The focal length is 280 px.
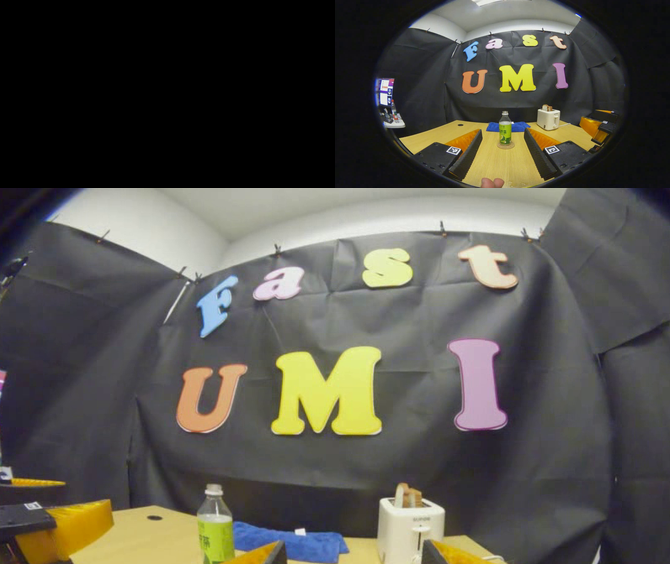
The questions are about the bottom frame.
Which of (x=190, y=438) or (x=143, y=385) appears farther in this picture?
(x=143, y=385)

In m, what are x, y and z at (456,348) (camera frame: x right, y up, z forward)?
(0.365, 0.114, 0.803)

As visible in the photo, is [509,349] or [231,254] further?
[231,254]

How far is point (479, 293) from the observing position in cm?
87.5

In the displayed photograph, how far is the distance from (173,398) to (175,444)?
0.256 metres

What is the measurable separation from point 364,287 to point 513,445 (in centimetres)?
84.0

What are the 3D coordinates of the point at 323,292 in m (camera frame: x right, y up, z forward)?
(-0.052, 0.411, 1.123)

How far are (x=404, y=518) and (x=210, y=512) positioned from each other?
14.33 inches

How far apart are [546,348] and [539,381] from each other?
14.0 centimetres

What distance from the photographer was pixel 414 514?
1.514ft

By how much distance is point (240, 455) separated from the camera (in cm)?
89.7

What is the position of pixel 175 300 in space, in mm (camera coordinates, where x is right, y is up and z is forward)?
(-984, 617, 1506)

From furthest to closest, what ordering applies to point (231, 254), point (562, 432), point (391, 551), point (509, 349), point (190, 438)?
point (231, 254), point (190, 438), point (509, 349), point (562, 432), point (391, 551)

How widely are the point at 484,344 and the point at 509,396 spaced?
0.646 feet

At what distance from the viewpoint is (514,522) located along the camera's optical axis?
0.571 m

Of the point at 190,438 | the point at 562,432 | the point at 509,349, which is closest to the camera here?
the point at 562,432

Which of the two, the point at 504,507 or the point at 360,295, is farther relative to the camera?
the point at 360,295

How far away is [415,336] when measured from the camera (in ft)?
2.917

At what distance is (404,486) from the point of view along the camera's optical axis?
60.0cm

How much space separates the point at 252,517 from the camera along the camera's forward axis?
80.8 cm

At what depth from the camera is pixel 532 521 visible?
1.779 feet

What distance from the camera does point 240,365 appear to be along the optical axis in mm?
1081

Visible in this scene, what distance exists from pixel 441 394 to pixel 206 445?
34.15 inches
